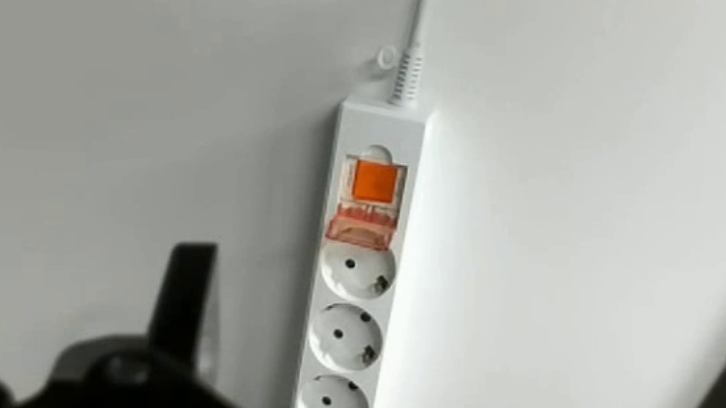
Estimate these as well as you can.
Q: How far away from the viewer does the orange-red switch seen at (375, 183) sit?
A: 502 mm.
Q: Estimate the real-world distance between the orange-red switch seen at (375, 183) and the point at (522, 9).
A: 117 mm.
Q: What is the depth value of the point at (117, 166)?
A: 560 mm.
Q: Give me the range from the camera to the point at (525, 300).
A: 542 mm.
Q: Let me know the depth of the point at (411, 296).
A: 552 mm.
